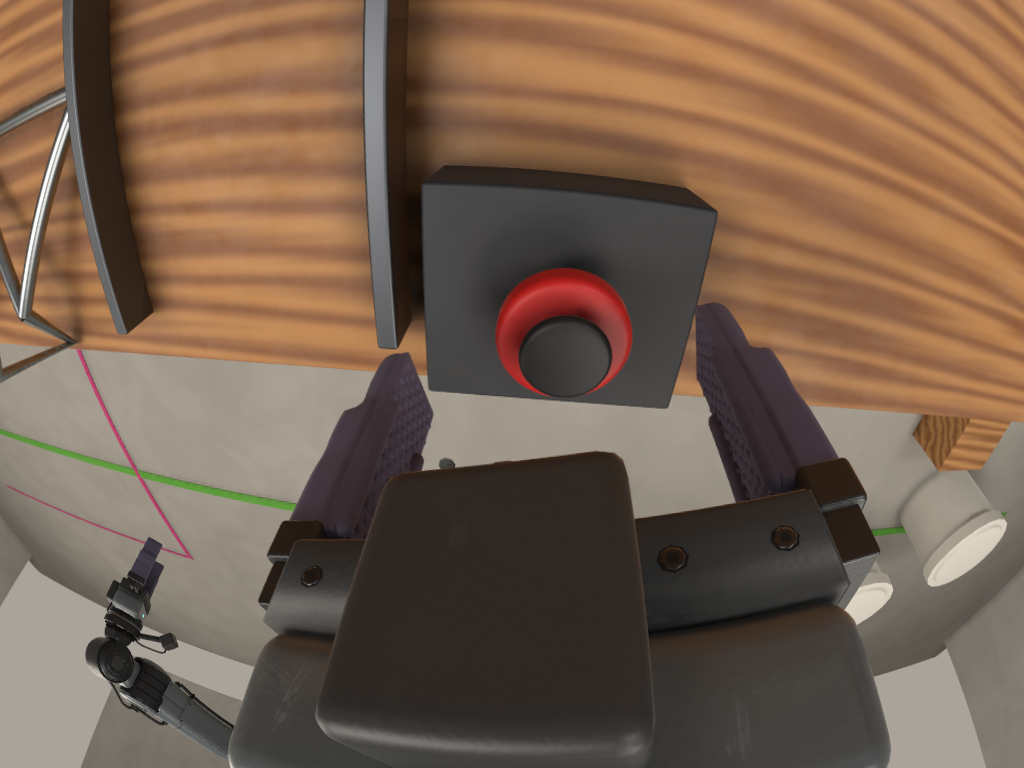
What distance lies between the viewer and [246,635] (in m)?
2.651

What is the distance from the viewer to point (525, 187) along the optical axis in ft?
0.611

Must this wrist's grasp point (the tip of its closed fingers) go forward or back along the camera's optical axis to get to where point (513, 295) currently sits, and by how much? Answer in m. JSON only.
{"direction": "forward", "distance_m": 0.025}

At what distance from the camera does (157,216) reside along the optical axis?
0.794 feet

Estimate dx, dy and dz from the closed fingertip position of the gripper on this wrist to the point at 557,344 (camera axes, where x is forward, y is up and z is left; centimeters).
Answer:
(1.6, 0.7, -0.2)

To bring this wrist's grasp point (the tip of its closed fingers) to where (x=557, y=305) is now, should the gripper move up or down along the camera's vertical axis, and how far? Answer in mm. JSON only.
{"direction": "up", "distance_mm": 23}

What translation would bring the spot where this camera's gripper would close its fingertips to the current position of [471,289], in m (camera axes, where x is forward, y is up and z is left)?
(0.056, 0.036, 0.033)

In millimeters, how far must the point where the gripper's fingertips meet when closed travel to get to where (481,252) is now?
74

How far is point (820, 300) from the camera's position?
9.98 inches

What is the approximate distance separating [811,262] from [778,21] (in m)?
0.142

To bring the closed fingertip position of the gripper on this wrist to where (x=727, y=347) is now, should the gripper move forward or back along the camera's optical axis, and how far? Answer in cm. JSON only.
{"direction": "back", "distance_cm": 3.9}

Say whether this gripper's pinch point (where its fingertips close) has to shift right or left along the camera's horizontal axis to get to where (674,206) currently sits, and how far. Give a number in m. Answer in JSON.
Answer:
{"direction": "right", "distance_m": 0.055}

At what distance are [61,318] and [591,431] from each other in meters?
1.265

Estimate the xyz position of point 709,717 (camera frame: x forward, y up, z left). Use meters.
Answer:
(0.043, -0.039, -0.023)

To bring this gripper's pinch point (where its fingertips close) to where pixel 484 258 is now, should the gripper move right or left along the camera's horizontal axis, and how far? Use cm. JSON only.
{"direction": "left", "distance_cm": 2.7}

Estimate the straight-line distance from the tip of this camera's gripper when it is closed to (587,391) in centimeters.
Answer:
3.3

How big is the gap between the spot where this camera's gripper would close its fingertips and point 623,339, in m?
0.042

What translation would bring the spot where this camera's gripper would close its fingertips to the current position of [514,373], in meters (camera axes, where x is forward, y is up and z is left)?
(0.040, -0.003, 0.013)

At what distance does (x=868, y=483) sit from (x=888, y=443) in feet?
0.684

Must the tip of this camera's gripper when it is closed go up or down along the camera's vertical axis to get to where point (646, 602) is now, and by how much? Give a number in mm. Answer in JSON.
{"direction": "down", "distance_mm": 37}
